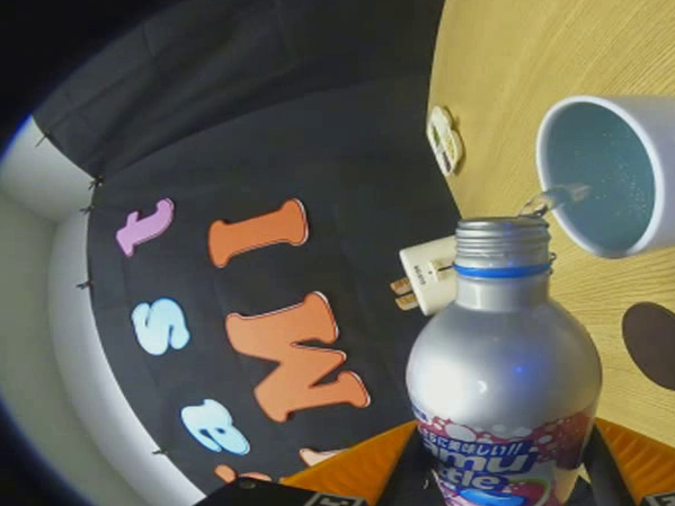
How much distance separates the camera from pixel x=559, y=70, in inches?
7 inches.
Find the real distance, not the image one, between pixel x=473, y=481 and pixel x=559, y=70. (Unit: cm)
27 centimeters.
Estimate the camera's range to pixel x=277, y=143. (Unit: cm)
78 centimeters.
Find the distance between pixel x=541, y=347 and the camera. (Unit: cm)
8 centimeters.
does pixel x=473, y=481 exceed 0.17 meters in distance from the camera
No.
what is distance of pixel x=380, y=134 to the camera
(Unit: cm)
74 centimeters.
